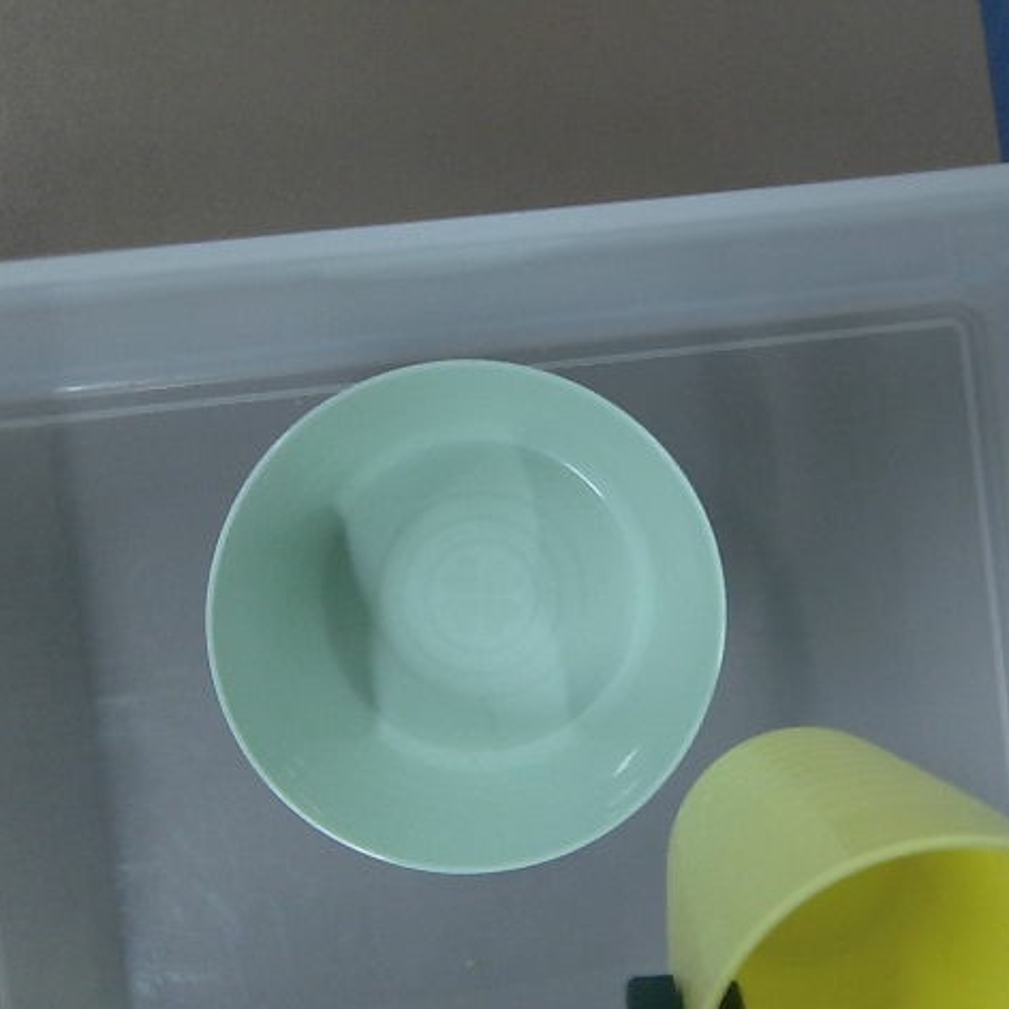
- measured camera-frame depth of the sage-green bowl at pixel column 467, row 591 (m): 0.270
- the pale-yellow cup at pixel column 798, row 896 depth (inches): 6.0
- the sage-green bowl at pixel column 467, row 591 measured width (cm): 12.1
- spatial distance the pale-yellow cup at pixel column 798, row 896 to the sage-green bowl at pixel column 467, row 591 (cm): 14.0
